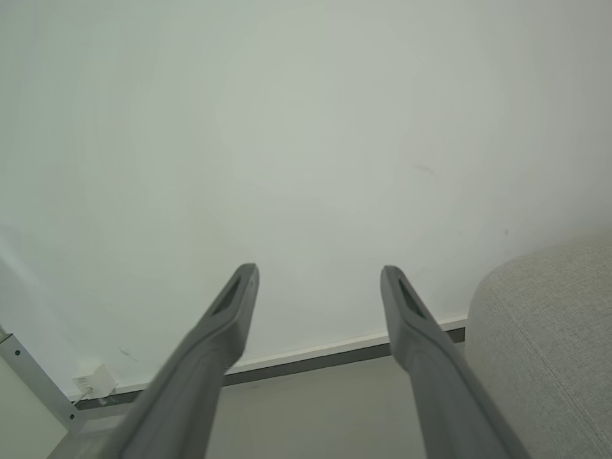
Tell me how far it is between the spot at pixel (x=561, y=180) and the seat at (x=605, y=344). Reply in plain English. About 449 millimetres apart.
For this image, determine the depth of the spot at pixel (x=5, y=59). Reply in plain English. Roughly 639 millimetres.
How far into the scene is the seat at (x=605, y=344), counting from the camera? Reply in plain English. Depth: 233 millimetres.
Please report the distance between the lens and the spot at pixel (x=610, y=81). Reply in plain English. I'd estimate 493 millimetres.
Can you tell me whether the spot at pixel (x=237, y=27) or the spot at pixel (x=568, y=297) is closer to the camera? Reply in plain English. The spot at pixel (x=568, y=297) is the nearer one.
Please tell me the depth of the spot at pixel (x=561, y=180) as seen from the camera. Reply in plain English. The spot at pixel (x=561, y=180) sits about 565 millimetres away.
